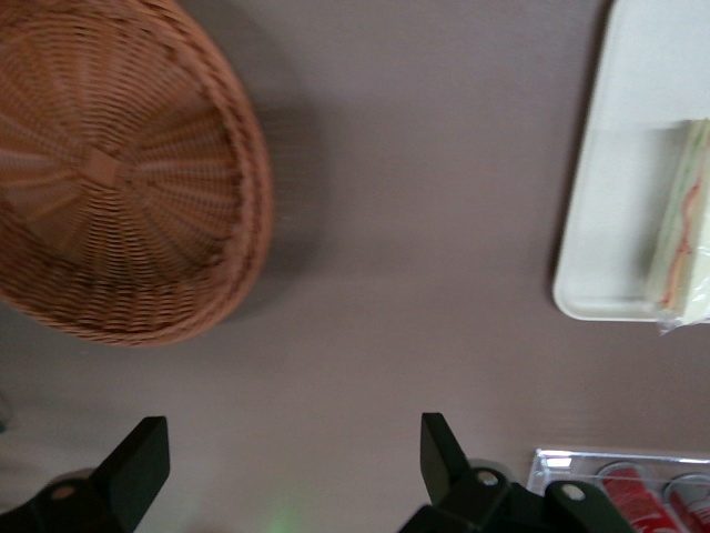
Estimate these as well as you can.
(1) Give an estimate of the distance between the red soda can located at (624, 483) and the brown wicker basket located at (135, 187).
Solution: about 56.7 cm
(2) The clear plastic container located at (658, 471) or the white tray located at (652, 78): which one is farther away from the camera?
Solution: the clear plastic container
